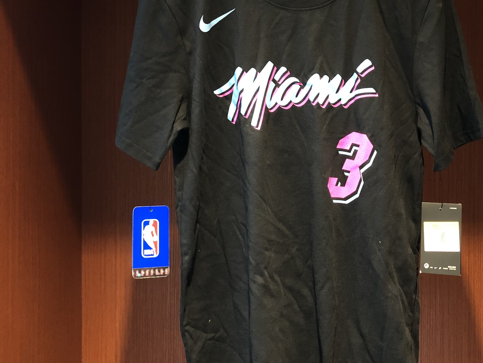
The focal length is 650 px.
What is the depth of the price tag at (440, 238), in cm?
94.0
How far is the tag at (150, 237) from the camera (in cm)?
94.0
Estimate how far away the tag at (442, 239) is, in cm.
94.0
